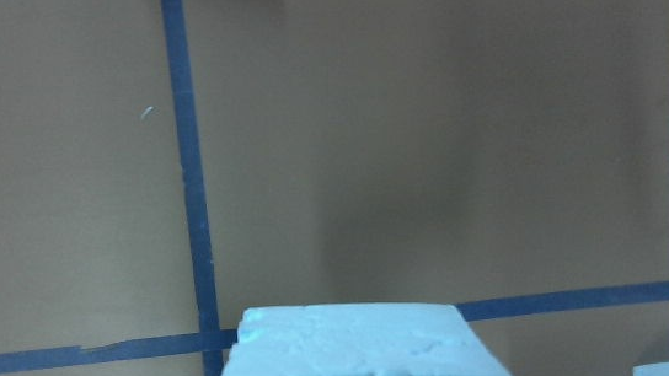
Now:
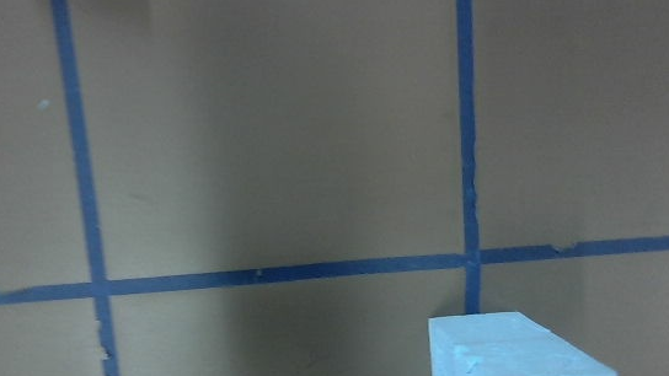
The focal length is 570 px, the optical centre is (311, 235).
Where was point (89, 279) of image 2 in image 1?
[197, 329]
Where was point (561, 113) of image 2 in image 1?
out of view
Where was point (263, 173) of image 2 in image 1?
[419, 186]
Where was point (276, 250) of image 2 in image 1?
[436, 284]
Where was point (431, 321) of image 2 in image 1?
[636, 370]
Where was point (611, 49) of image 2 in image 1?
out of view
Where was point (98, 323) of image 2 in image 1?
out of view
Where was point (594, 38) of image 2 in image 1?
out of view
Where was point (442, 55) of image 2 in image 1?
[649, 26]
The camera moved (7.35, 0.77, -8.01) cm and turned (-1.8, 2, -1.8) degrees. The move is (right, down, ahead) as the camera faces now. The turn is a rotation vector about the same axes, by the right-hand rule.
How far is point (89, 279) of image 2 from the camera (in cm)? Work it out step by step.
In image 1: (197, 329)
Lens distortion: small
Without the rotation = (197, 329) rotated by (1.8, -2, 1.8) degrees = (174, 307)
Parallax in x = 174 - 89 = 85 px
Pixels from centre = 174 - 311 = -137 px
Depth = (focal length × move right - pixels from centre × move ahead) / parallax = (570 × 7.35 - (-137) × (-8.01)) / 85 = (4189.5 - 1097.37) / 85 = 3092.13 / 85 = 36.4 cm
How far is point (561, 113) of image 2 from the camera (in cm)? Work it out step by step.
In image 1: out of view, so can't triangulate
Depth ≈ 36.2 cm
